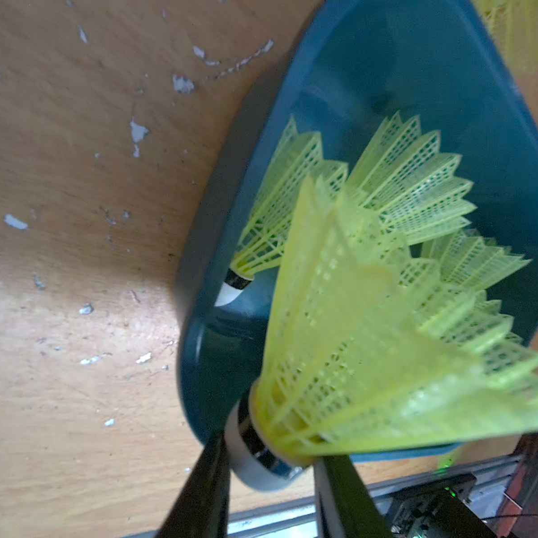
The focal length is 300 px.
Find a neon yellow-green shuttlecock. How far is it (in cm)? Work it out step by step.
Pixel: (404, 182)
Edges: (370, 141), (460, 228)
Size in the image = √((460 - 370)² + (228 - 141)²) = 125 px
Actual size ≈ 6.7 cm
Distance from the camera = focal length · actual size / size in the image = 300 · 6.7 / 125 = 16.1 cm
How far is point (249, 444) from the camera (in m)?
0.079
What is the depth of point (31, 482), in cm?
14.6
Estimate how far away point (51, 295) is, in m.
0.126
